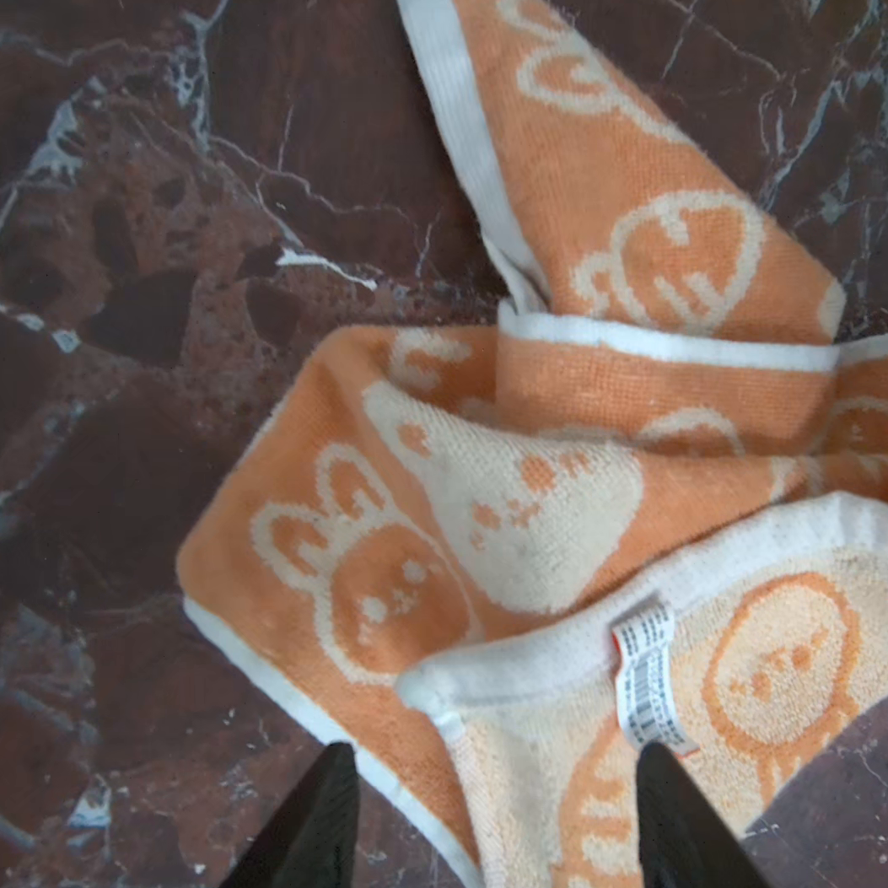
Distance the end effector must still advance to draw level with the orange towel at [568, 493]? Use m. 0.043 metres.
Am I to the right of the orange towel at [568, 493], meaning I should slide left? No.
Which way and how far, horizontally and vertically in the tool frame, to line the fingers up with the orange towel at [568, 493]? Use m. 0.016 metres right and 0.026 metres up.
